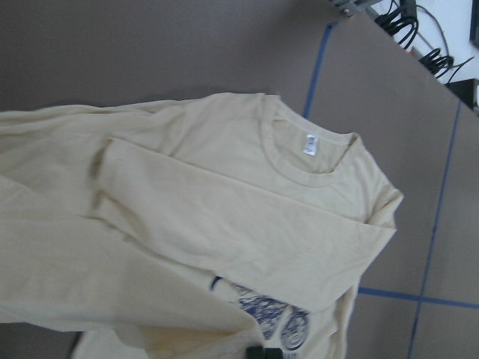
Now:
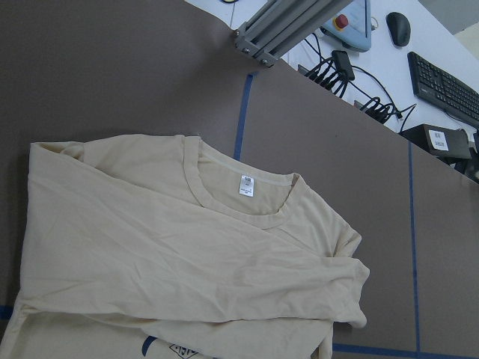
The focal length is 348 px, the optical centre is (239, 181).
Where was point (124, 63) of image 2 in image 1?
[215, 10]
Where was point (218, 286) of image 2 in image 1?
[277, 237]
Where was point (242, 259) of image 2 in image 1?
[298, 213]
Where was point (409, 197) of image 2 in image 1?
[445, 159]
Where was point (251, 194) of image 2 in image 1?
[312, 152]
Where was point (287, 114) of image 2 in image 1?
[356, 70]
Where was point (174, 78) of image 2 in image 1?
[258, 28]
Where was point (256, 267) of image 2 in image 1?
[308, 221]
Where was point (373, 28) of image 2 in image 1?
out of view
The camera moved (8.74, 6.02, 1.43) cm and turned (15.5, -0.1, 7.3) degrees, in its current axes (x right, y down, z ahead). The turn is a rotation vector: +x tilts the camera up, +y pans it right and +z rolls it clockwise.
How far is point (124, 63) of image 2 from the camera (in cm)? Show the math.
Same point in image 1: (215, 10)
Lens distortion: small
Without the rotation = (215, 10) rotated by (-15.5, 0.1, -7.3) degrees = (204, 119)
Shift in x = 204 − 124 = 80 px
Pixels from centre = 204 − 239 = -35 px
Depth = (focal length × move right − pixels from centre × move ahead) / shift = (348 × 8.74 − (-35) × 1.43) / 80 = (3041.52 − (-50.05)) / 80 = 3091.57 / 80 = 38.6 cm
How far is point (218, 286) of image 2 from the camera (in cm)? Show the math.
Same point in image 1: (277, 237)
Lens distortion: small
Without the rotation = (277, 237) rotated by (-15.5, 0.1, -7.3) degrees = (295, 334)
Shift in x = 295 − 218 = 77 px
Pixels from centre = 295 − 239 = 56 px
Depth = (focal length × move right − pixels from centre × move ahead) / shift = (348 × 8.74 − 56 × 1.43) / 77 = (3041.52 − 80.08) / 77 = 2961.44 / 77 = 38.5 cm
